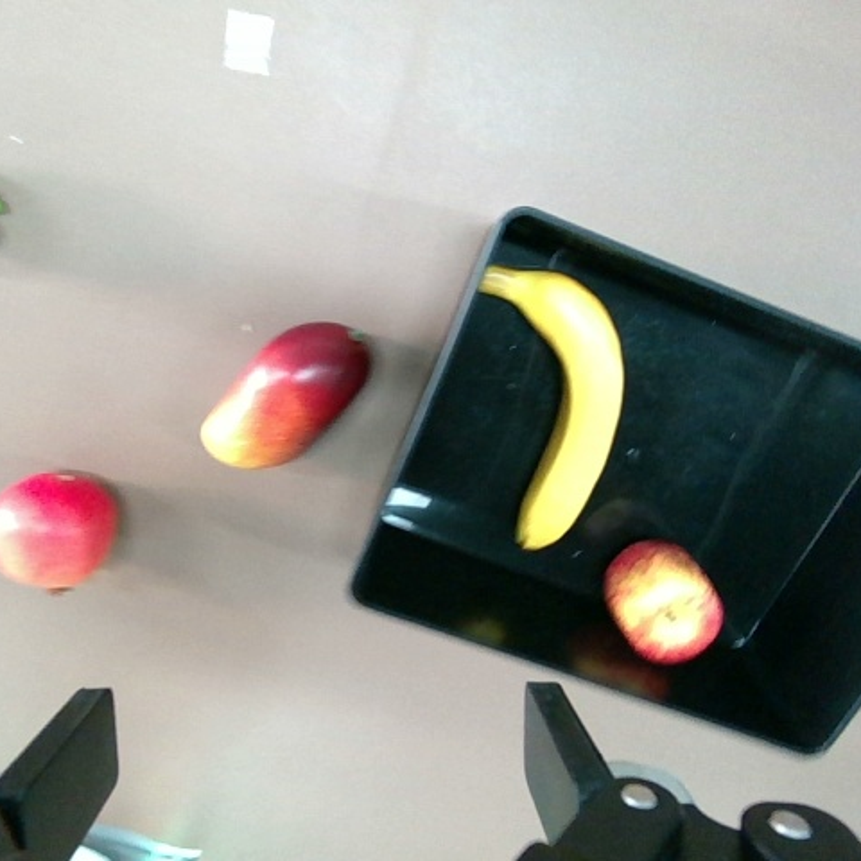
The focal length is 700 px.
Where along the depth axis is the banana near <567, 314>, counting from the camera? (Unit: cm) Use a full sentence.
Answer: The range from the camera to the banana near <567, 314> is 41cm.
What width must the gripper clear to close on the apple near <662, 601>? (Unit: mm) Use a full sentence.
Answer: The true width of the apple near <662, 601> is 64mm.
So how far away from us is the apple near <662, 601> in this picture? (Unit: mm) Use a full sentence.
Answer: The apple near <662, 601> appears at a camera distance of 446mm.
